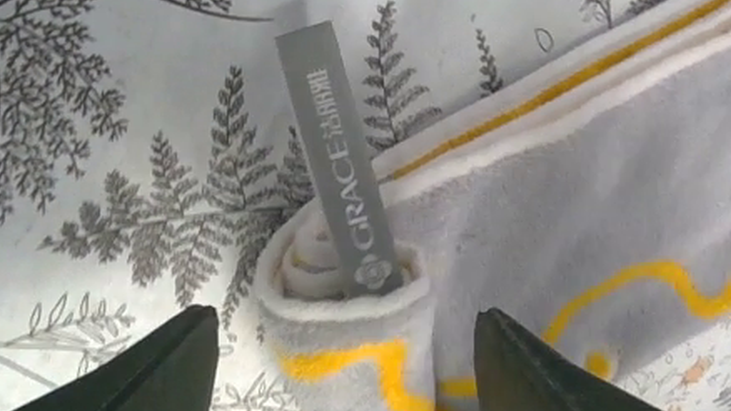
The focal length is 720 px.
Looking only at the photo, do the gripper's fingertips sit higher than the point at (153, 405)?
Yes.
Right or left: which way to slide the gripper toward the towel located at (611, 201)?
Right.
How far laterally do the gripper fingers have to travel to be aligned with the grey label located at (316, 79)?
0.6 centimetres to the left.
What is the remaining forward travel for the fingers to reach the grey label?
3.8 centimetres.
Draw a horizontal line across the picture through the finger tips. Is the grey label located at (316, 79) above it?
Yes.
